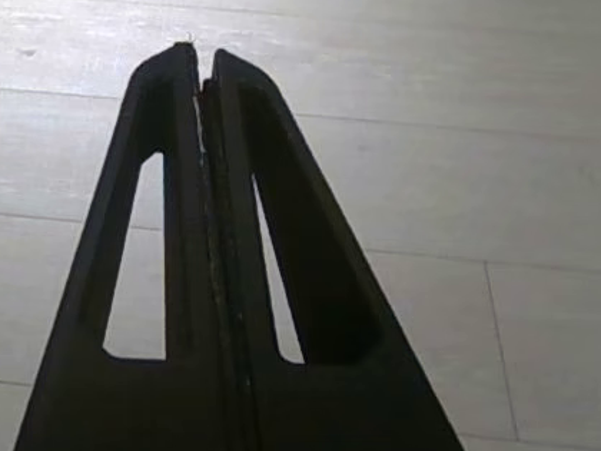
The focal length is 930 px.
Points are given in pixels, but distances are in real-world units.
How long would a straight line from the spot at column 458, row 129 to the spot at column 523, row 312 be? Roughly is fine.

0.25 m

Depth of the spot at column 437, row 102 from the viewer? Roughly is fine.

1.16 m

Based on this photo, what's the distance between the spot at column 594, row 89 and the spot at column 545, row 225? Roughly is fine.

0.26 m

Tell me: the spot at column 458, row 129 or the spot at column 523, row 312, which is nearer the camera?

The spot at column 523, row 312

